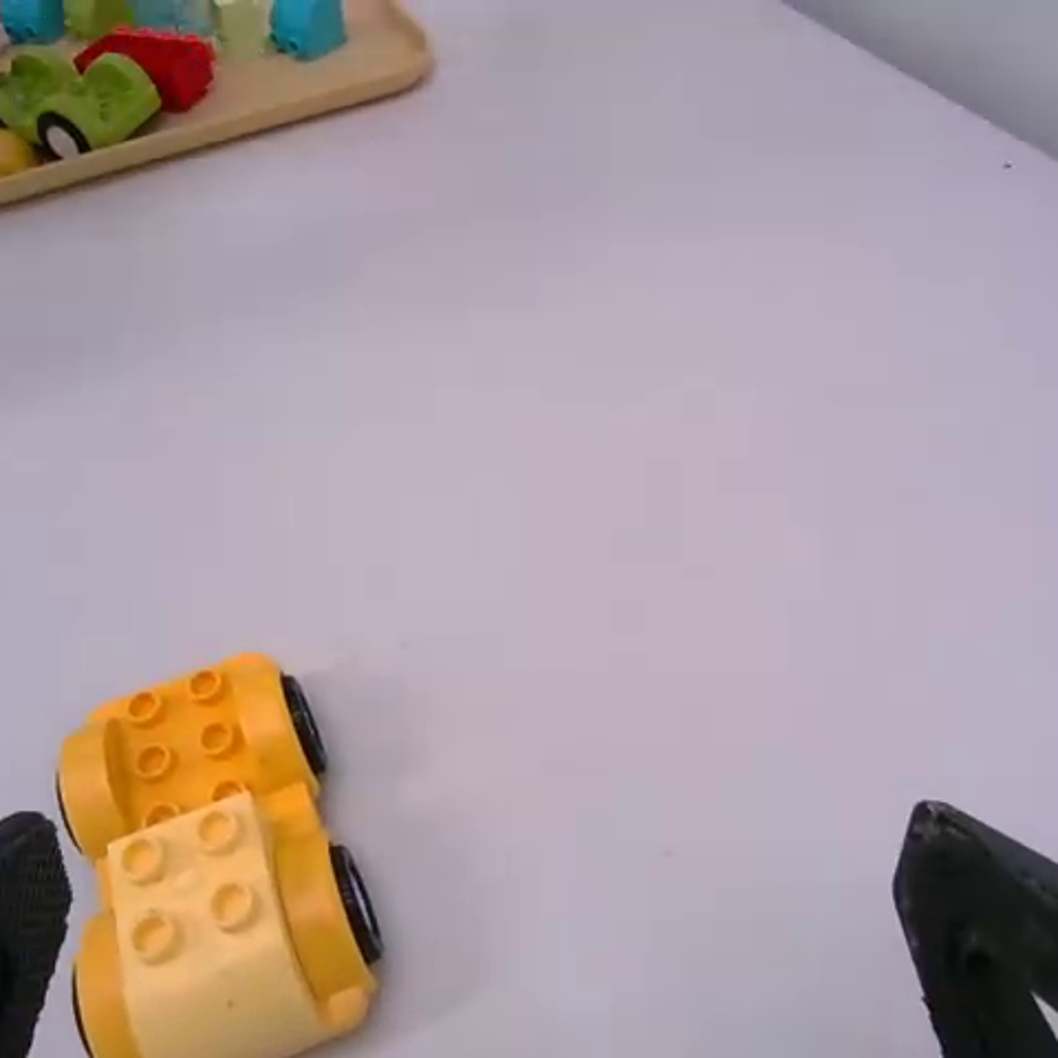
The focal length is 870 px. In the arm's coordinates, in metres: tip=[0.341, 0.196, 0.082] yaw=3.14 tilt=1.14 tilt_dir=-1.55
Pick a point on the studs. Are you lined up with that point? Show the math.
Studs: at (221, 829)
Spot straight below the gripper: (518, 1047)
Offset right in the image ≈ -0.060 m
Offset up in the image ≈ 0.035 m
Image right, in the arm's axes = (cos(yaw), sin(yaw)) = (cos(3.14), sin(3.14)) = (-1.000, 0.002)
Image up, in the arm's axes = (-sin(yaw), cos(yaw)) = (-0.002, -1.000)
Move = offset right · image right + offset up · image up = -0.060 · (-1.000, 0.002) + 0.035 · (-0.002, -1.000) = (0.060, -0.035) m
Goal = tip + move = (0.341, 0.196) + (0.060, -0.035) = (0.401, 0.161) m
Length of the move = √(0.060² + (-0.035)²) = 0.069 m
Lined up (within 0.02 m)? 0.069 ≥ 0.02, so no
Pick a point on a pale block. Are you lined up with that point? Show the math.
Pale block: at (208, 951)
Spot straight below the gripper: (518, 1047)
Offset right in the image ≈ -0.059 m
Offset up in the image ≈ 0.012 m
Image right, in the arm's axes = (cos(yaw), sin(yaw)) = (cos(3.14), sin(3.14)) = (-1.000, 0.002)
Image up, in the arm's axes = (-sin(yaw), cos(yaw)) = (-0.002, -1.000)
Move = offset right · image right + offset up · image up = -0.059 · (-1.000, 0.002) + 0.012 · (-0.002, -1.000) = (0.059, -0.012) m
Goal = tip + move = (0.341, 0.196) + (0.059, -0.012) = (0.400, 0.184) m
Length of the move = √(0.059² + (-0.012)²) = 0.060 m
Lined up (within 0.02 m)? 0.060 ≥ 0.02, so no
